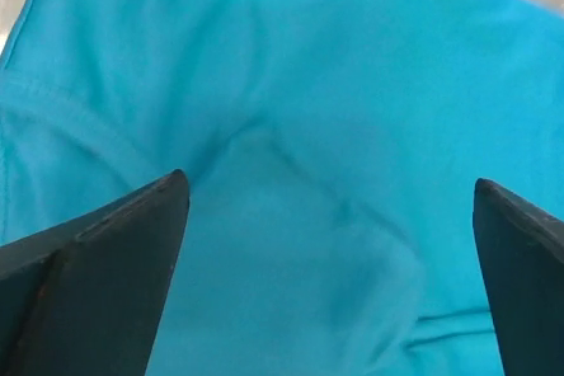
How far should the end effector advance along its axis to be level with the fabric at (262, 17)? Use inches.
The approach depth from the fingertips to the fabric at (262, 17) is about 4.5 inches.
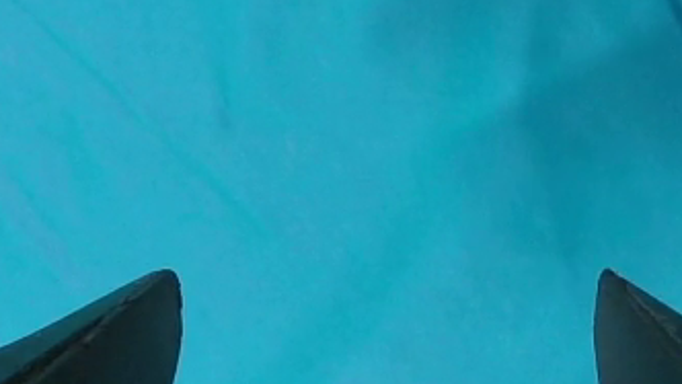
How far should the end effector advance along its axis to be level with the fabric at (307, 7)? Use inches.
The approach depth from the fingertips to the fabric at (307, 7) is about 3.4 inches.
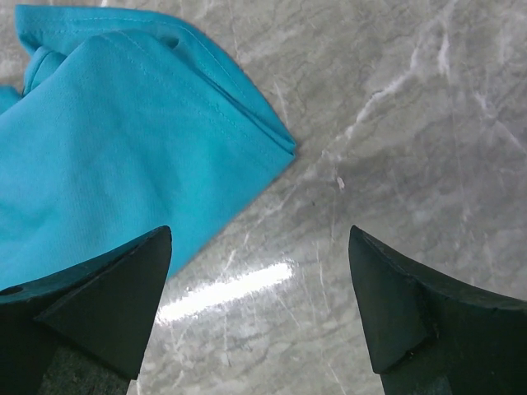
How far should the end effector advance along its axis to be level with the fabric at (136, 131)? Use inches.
The approach depth from the fingertips to the fabric at (136, 131) is about 2.7 inches.
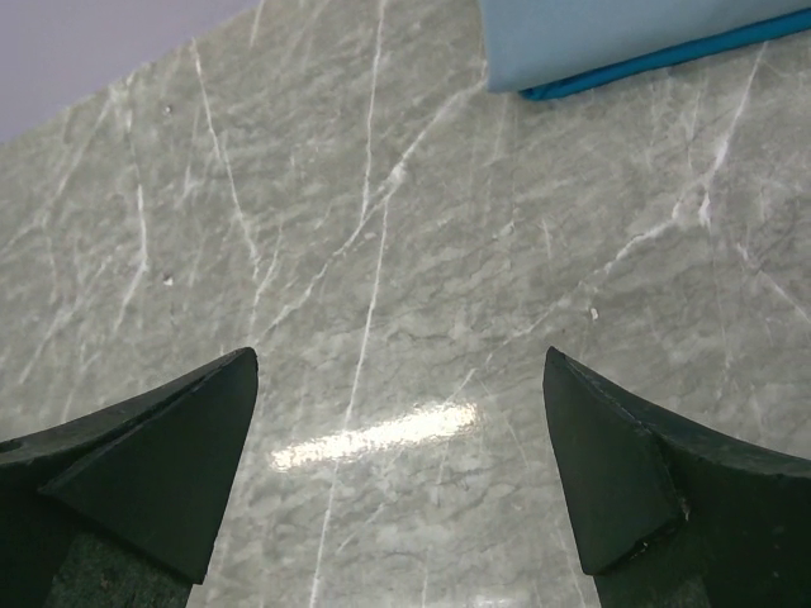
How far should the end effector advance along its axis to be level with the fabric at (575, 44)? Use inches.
The approach depth from the fingertips to the fabric at (575, 44) is about 9.7 inches.
